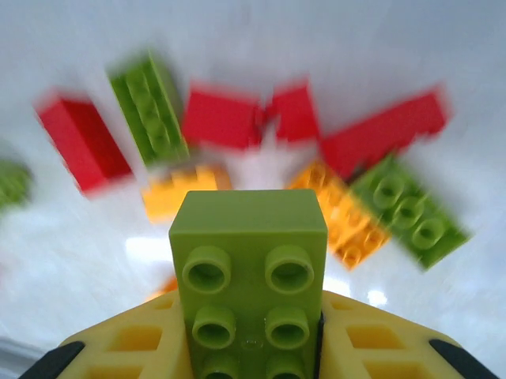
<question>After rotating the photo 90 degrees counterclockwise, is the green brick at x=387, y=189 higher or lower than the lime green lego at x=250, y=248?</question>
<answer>higher</answer>
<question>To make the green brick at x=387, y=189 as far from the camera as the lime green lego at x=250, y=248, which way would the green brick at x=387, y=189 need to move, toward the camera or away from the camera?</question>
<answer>toward the camera</answer>
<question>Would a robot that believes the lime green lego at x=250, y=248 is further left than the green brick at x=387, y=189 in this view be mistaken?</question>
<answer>no</answer>
